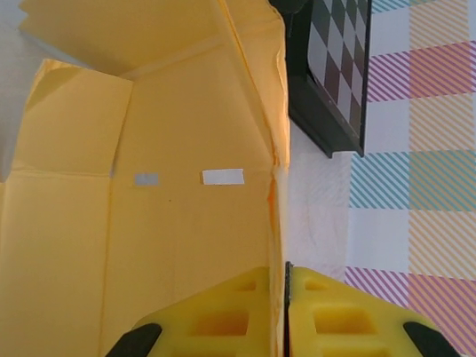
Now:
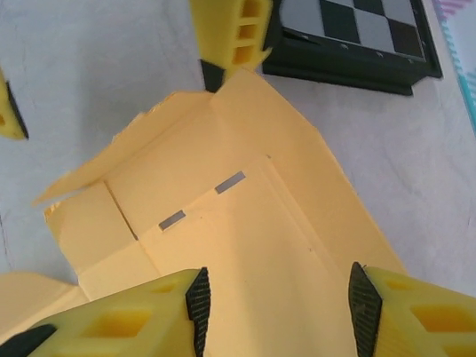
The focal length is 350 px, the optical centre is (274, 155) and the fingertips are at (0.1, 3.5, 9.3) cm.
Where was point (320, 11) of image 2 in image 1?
[326, 62]
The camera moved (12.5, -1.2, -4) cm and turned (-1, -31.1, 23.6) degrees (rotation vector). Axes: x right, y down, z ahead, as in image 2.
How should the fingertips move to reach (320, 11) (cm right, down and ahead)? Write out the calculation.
Match in image 1: (326, 62)
Lens distortion: small
Without the rotation = (326, 62) rotated by (1, 31.1, -23.6) degrees = (496, -29)
Shift in x = 496 - 320 = 176 px
Pixels from centre = 496 - 274 = 222 px
Depth = (focal length * move right - pixels from centre * move ahead) / shift = (350 * 12.5 - 222 * (-4)) / 176 = (4375 - (-888)) / 176 = 5263 / 176 = 29.9 cm
Right of the camera = (x - centre x) * depth / focal length = (320 - 274) * 29.9 / 350 = 3.9 cm
Down from the camera = (y - centre y) * depth / focal length = (11 - 155) * 29.9 / 350 = -12.3 cm
From the fingertips = (right, down, depth) - fingertips = (3.9, -12.3, 29.9) - (0.1, 3.5, 9.3) = (3.8, -15.8, 20.6) cm
Would the fingertips close on that exact spot? no
